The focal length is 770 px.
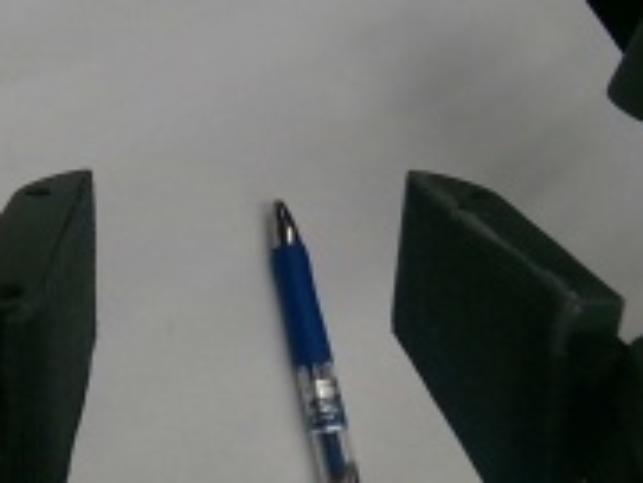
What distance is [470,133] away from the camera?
334mm

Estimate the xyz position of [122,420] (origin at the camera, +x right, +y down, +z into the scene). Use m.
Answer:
(-0.055, 0.049, 0.207)

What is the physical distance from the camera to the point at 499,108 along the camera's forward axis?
1.152 ft

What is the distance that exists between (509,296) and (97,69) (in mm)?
191

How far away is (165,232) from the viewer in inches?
9.26

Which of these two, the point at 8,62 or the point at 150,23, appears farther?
the point at 150,23

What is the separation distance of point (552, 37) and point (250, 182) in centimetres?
20.6

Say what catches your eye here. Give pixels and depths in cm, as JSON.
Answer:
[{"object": "pen", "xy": [321, 424], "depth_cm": 23.5}]

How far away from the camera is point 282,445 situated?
0.233 metres

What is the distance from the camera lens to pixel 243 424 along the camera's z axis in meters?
0.229

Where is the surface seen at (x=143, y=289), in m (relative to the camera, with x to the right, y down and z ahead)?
(-0.053, 0.014, 0.225)

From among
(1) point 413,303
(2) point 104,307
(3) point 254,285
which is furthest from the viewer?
(3) point 254,285

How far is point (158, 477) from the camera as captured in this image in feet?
0.682

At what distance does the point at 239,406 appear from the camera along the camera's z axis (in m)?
0.230

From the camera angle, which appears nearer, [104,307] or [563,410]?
[563,410]

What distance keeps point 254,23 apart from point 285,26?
0.015 metres

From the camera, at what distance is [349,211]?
0.923 feet

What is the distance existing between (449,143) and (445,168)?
13mm
